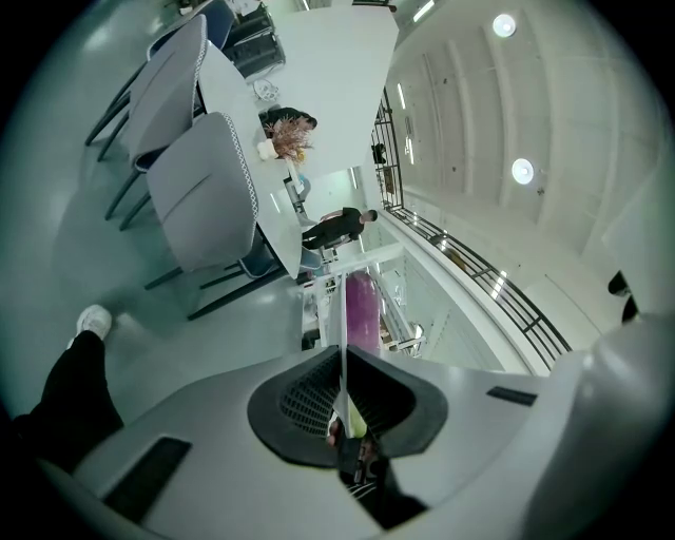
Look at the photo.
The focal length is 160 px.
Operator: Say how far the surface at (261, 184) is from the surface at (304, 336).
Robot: 106.1 inches.
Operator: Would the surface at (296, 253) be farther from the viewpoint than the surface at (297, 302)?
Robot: No.
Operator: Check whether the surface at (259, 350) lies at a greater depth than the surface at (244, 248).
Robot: Yes.
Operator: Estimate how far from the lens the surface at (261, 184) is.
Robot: 24.2 inches.
